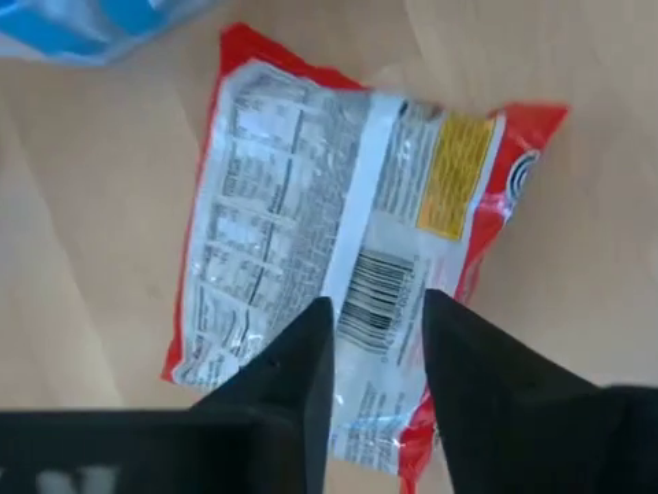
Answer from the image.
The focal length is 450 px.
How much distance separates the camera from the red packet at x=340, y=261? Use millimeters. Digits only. 155
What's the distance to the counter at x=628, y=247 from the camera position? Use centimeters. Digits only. 13.8
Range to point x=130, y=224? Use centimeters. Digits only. 19.7
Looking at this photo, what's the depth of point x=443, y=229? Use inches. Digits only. 5.6
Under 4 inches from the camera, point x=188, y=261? no
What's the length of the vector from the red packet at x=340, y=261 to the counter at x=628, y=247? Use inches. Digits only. 3.6
